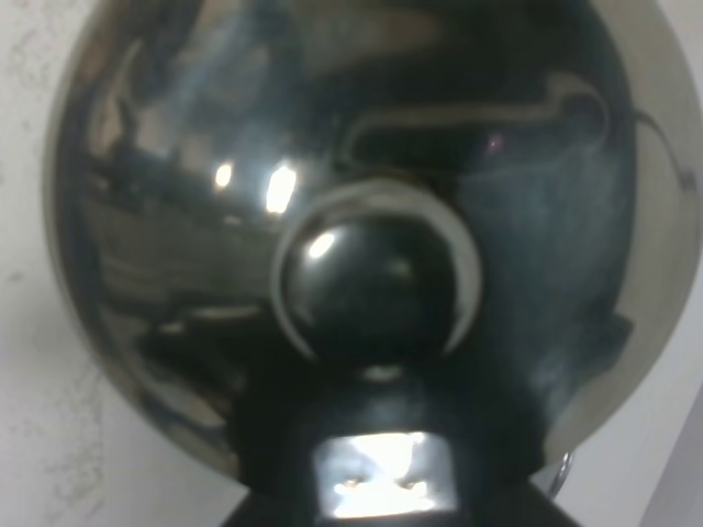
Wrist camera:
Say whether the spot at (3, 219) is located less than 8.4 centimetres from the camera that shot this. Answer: nope
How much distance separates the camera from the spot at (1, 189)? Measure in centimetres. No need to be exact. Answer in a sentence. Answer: From the viewpoint of this photo, the spot at (1, 189) is 16 centimetres away.
